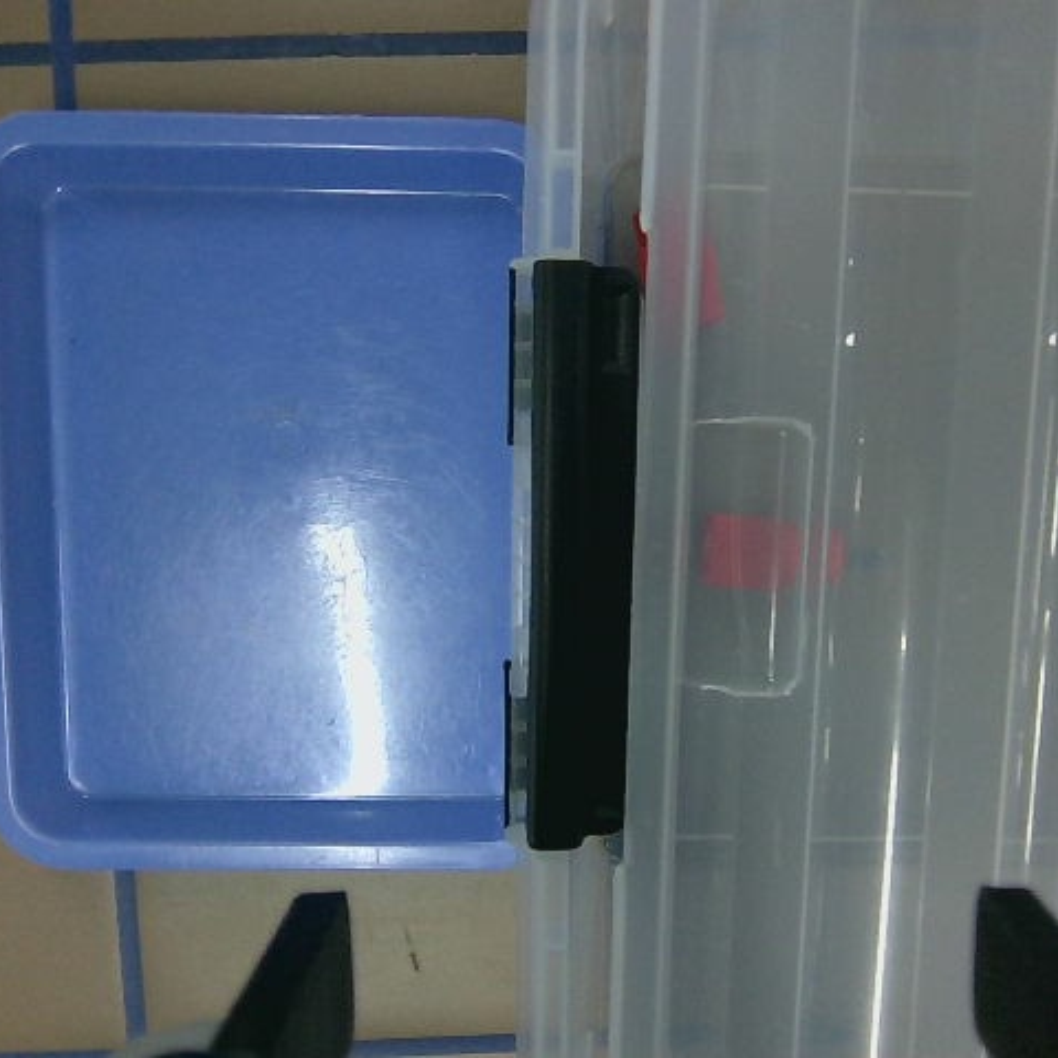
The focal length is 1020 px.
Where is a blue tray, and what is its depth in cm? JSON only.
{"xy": [234, 320], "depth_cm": 46.4}
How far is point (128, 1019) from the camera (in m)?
0.496
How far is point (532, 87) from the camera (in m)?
0.303
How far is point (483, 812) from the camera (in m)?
0.487
